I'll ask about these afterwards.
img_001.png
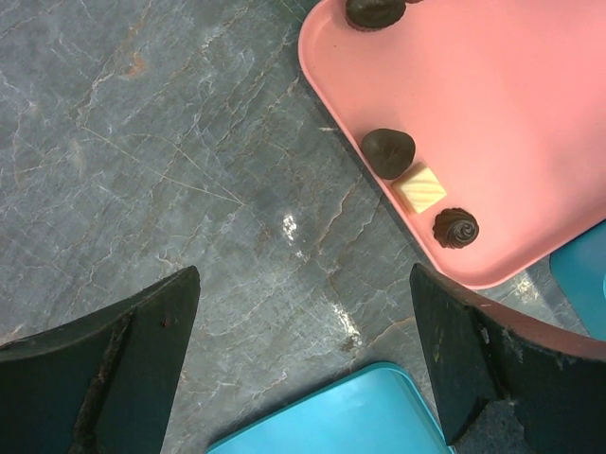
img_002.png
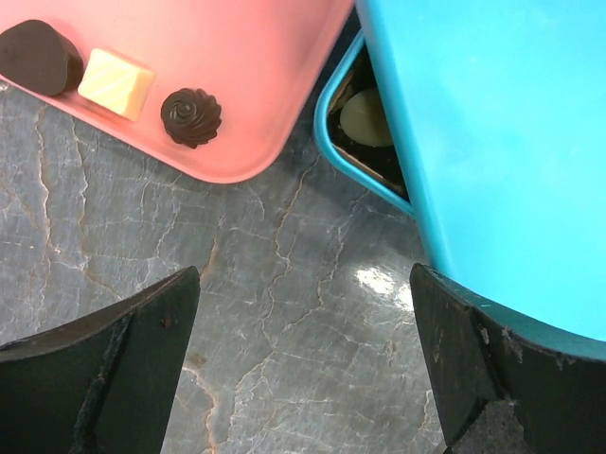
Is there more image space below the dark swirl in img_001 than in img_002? no
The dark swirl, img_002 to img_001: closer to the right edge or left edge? right edge
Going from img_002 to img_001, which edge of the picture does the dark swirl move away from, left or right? left
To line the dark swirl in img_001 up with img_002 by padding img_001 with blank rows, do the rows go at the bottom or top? bottom
